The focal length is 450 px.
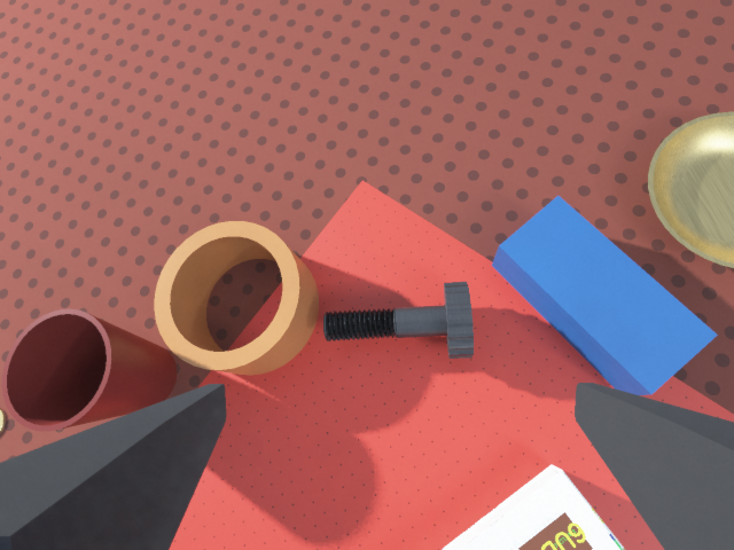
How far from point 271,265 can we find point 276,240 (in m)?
0.053

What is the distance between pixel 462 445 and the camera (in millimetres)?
287

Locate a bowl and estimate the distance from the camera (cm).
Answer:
(697, 186), 30.6 cm

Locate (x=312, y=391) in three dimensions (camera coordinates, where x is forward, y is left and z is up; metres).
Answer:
(0.311, 0.037, -0.080)

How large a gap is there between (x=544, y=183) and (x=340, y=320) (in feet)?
0.584

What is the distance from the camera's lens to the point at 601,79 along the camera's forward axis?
0.343 m

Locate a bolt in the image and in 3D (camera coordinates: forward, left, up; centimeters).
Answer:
(412, 322), at (28.0, -2.8, -2.9)

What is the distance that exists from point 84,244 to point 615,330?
395 millimetres

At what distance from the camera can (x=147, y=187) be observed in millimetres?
379

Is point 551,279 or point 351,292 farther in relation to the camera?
point 351,292

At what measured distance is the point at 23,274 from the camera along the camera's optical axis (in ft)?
1.226

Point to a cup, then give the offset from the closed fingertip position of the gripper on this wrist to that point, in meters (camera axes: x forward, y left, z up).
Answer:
(75, 371), offset (0.157, 0.203, -0.025)

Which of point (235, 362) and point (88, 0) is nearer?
point (235, 362)

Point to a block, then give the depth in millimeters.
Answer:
(600,300), 260 millimeters

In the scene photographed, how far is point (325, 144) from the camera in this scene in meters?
0.364

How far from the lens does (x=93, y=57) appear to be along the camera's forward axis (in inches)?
16.91

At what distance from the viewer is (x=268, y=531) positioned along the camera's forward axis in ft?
0.953

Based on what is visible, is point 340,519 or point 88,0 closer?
point 340,519

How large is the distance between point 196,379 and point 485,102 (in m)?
0.302

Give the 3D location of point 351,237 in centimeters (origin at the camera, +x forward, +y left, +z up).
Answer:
(33.8, 1.2, 2.8)

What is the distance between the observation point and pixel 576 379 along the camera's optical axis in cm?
28.8
